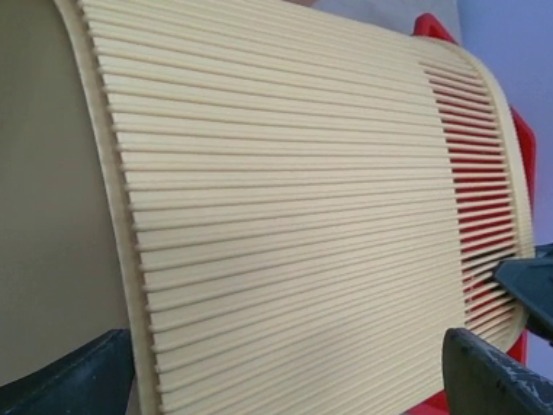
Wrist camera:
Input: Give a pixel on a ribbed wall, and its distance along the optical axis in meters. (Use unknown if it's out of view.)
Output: (285, 214), 0.205 m
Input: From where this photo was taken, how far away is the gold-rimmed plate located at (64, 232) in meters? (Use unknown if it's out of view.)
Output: unknown
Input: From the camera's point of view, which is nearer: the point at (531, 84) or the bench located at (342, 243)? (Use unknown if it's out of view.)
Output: unknown
